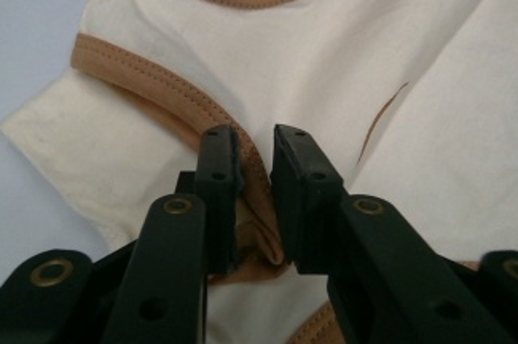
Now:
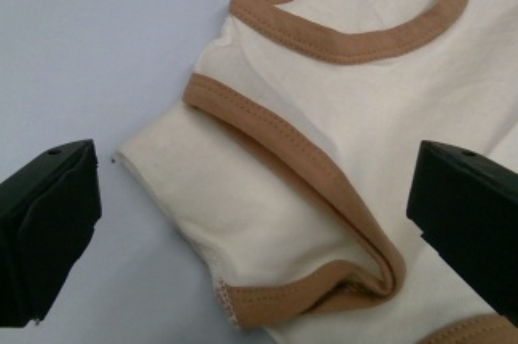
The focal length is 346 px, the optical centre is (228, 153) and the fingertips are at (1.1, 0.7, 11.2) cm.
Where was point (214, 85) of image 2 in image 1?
[101, 45]
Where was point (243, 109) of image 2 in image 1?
[135, 69]
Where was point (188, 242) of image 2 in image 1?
[83, 221]
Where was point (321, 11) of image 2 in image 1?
out of view
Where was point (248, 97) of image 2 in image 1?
[141, 56]
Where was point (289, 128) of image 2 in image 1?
[187, 86]
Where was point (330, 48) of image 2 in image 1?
out of view
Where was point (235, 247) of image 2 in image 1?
[134, 221]
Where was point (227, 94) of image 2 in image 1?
[116, 55]
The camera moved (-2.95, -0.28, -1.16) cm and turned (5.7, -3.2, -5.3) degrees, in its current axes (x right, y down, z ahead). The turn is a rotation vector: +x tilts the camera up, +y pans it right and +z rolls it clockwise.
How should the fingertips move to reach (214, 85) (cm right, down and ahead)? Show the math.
Match in image 1: (101, 45)
Lens distortion: small
Corrected for the turn = (101, 45) rotated by (-5.7, 3.2, 5.3) degrees = (134, 73)
Shift in x = 134 − 214 = -80 px
Pixels from centre = 134 − 228 = -94 px
Depth = (focal length × move right − pixels from centre × move ahead) / shift = (346 × (-2.95) − (-94) × (-1.16)) / (-80) = (-1020.7 − 109.04) / (-80) = -1129.74 / (-80) = 14.1 cm
Right of the camera = (x − centre x) × depth / focal length = (214 − 228) × 14.1 / 346 = -0.6 cm
Down from the camera = (y − centre y) × depth / focal length = (85 − 153) × 14.1 / 346 = -2.8 cm
From the fingertips = (right, down, depth) − fingertips = (-0.6, -2.8, 14.1) − (1.1, 0.7, 11.2) = (-1.7, -3.5, 2.9) cm
Between the fingers? no
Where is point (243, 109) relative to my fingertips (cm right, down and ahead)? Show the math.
Match in image 1: (135, 69)
Lens distortion: small
Corrected for the turn = (135, 69) rotated by (-5.7, 3.2, 5.3) degrees = (163, 98)
Shift in x = 163 − 243 = -80 px
Pixels from centre = 163 − 228 = -65 px
Depth = (focal length × move right − pixels from centre × move ahead) / shift = (346 × (-2.95) − (-65) × (-1.16)) / (-80) = (-1020.7 − 75.4) / (-80) = -1096.1 / (-80) = 13.7 cm
Right of the camera = (x − centre x) × depth / focal length = (243 − 228) × 13.7 / 346 = 0.6 cm
Down from the camera = (y − centre y) × depth / focal length = (109 − 153) × 13.7 / 346 = -1.7 cm
From the fingertips = (right, down, depth) − fingertips = (0.6, -1.7, 13.7) − (1.1, 0.7, 11.2) = (-0.5, -2.4, 2.5) cm
Between the fingers? no
